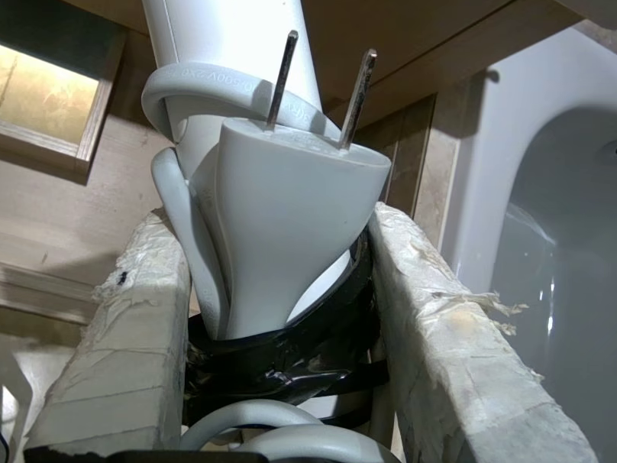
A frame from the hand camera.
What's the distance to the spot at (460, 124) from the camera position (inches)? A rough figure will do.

24 in

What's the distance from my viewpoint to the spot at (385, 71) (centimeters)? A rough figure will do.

56 cm

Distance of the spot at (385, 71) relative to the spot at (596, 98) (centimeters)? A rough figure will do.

31 cm

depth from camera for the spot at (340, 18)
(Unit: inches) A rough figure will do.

19 in

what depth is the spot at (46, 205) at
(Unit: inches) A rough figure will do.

25 in

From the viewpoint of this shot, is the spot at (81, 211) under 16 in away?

no

